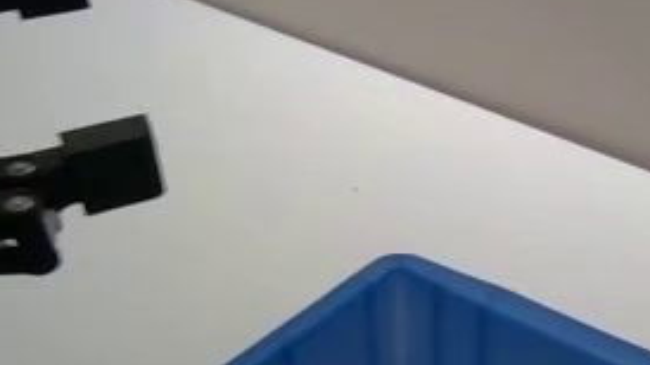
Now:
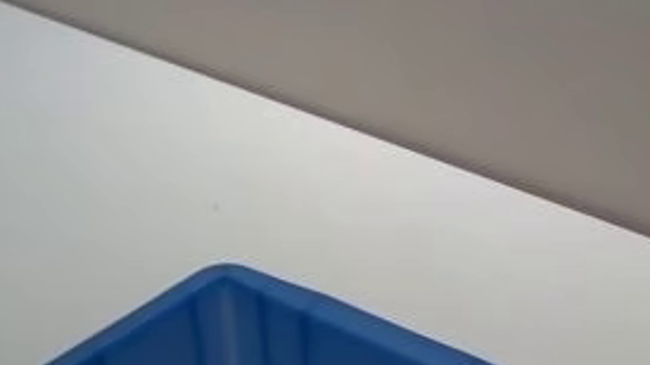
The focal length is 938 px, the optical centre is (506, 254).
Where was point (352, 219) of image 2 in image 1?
[494, 204]
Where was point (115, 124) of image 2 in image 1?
[248, 103]
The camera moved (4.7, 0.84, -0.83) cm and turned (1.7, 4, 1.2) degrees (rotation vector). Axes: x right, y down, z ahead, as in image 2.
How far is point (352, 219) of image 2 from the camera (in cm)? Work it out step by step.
In image 1: (494, 204)
Lens distortion: small
Corrected for the turn = (494, 204) rotated by (-1.7, -4, -1.2) degrees = (428, 233)
Parallax in x = 428 - 352 = 76 px
Pixels from centre = 428 - 506 = -78 px
Depth = (focal length * move right - pixels from centre * move ahead) / parallax = (938 * 4.7 - (-78) * (-0.83)) / 76 = (4408.6 - 64.74) / 76 = 4343.86 / 76 = 57.2 cm
